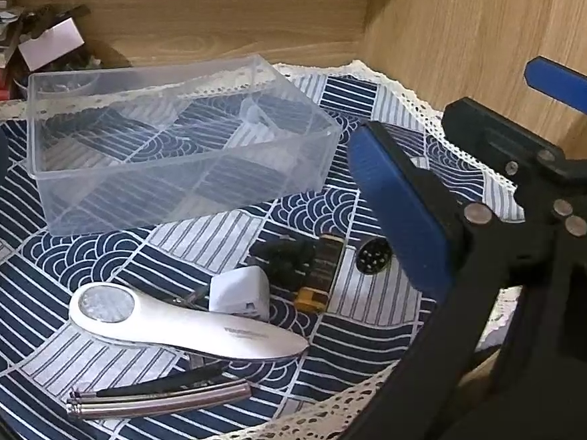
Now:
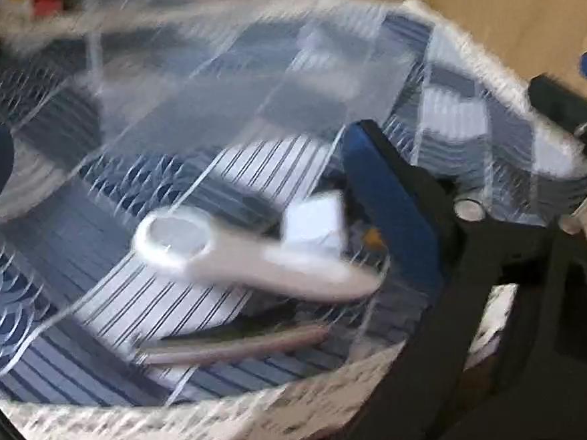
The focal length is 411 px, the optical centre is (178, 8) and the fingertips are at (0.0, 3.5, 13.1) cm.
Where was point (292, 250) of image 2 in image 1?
[216, 317]
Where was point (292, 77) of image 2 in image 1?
[230, 152]
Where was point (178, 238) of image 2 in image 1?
[108, 307]
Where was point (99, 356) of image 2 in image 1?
[43, 404]
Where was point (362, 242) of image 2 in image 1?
[290, 306]
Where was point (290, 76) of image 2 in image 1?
[227, 152]
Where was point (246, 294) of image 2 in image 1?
[176, 356]
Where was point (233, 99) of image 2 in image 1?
[171, 176]
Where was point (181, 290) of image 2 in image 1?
[115, 352]
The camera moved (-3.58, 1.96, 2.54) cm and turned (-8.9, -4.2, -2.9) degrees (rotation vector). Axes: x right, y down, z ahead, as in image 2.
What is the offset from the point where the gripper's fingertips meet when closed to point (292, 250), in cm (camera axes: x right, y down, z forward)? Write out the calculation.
In image 1: (216, 317)
Lens distortion: too large to triangulate
Depth by eye ≈ 19.6 cm
Right of the camera ≈ 6.4 cm
Down from the camera ≈ 13.6 cm
Offset = (right, down, depth) − fingertips = (6.4, 13.6, 19.6) − (0.0, 3.5, 13.1) = (6.4, 10.1, 6.5) cm
Between the fingers? no
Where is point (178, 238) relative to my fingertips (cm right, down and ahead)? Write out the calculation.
In image 1: (108, 307)
Lens distortion: too large to triangulate
Depth by eye ≈ 19.8 cm
Right of the camera ≈ 0.0 cm
Down from the camera ≈ 12.5 cm
Offset = (right, down, depth) − fingertips = (0.0, 12.5, 19.8) − (0.0, 3.5, 13.1) = (0.0, 9.0, 6.7) cm
Between the fingers? no
